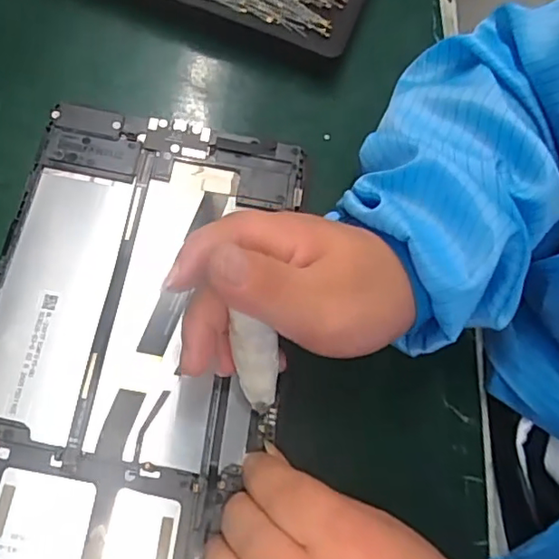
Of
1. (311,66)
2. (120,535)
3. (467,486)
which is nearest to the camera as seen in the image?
(120,535)

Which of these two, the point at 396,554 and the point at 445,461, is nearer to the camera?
the point at 396,554

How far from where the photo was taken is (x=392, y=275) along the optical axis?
0.237 m

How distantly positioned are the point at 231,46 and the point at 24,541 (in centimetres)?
30.9

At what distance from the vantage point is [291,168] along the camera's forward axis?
12.69 inches

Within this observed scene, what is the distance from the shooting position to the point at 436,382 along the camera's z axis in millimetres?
328

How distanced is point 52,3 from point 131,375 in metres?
0.264

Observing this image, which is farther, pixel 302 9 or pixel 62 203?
pixel 302 9

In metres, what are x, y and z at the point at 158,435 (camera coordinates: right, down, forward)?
(-0.057, 0.071, 0.264)

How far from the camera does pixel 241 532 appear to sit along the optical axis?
0.230m

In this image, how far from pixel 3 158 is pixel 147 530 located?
8.74 inches

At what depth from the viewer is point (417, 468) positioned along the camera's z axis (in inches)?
12.55

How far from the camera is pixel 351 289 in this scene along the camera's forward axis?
0.223 metres

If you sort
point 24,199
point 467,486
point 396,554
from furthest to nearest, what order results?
point 467,486
point 24,199
point 396,554

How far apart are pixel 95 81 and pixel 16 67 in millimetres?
55

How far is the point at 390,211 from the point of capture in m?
0.248

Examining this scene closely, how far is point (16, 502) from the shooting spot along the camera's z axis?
243mm

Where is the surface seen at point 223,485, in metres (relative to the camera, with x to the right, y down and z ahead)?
(-0.027, 0.091, 0.263)

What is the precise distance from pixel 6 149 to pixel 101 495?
0.207 meters

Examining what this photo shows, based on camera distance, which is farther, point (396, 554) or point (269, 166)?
point (269, 166)

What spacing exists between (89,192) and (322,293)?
0.152 m

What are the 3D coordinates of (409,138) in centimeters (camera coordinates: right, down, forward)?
(6.0, -6.9, 27.5)

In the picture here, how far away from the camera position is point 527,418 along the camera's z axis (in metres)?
0.300
